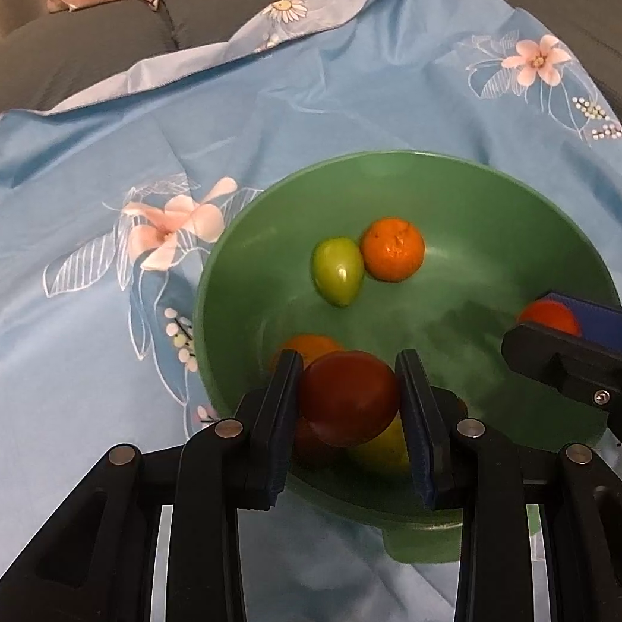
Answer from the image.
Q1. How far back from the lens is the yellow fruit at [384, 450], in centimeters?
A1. ~15.0 cm

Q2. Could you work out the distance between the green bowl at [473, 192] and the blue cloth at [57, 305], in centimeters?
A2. ~31.3 cm

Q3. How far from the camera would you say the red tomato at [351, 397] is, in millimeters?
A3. ~98 mm

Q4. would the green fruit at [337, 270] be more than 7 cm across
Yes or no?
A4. no

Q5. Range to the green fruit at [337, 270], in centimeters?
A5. ~22.5 cm

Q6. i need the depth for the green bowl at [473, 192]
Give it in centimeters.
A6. ~22.3 cm

